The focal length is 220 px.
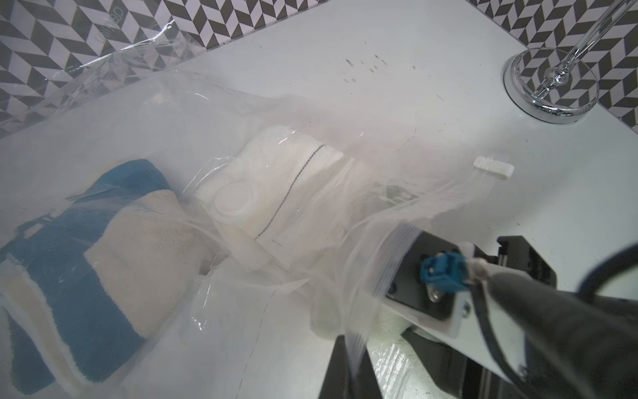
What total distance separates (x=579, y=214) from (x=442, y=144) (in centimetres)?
20.0

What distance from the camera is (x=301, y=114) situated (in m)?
0.357

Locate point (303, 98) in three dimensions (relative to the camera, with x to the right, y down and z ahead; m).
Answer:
(-0.049, -0.172, 0.370)

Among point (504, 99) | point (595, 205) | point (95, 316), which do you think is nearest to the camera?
point (95, 316)

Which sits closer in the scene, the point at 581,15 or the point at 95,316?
the point at 95,316

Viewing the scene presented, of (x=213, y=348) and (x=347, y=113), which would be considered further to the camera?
(x=347, y=113)

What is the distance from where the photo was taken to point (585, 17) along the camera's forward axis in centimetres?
37.5

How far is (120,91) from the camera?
373 millimetres

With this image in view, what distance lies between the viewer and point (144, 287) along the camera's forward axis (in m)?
0.228

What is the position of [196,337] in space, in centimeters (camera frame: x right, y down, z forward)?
(-14.6, 12.8, 23.8)

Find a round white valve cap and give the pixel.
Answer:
(235, 204)

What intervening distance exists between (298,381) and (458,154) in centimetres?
34.4

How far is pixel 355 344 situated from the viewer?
3.26 inches

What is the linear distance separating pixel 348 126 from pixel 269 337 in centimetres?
28.8

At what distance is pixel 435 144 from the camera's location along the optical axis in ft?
1.111

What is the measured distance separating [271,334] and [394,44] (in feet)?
1.609

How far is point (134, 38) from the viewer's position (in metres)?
0.347

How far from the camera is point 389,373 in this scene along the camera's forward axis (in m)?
0.236
